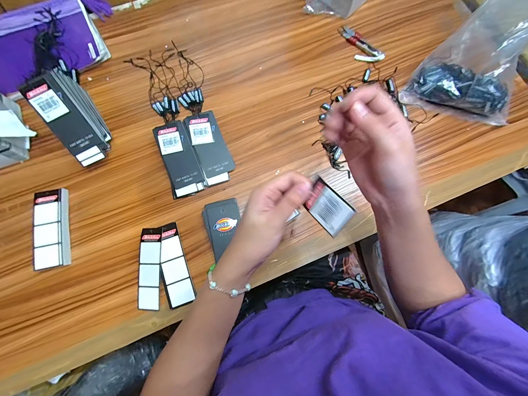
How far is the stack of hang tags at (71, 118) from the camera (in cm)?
35.5
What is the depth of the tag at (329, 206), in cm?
21.1
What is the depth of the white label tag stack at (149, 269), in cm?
34.2
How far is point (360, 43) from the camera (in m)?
0.441
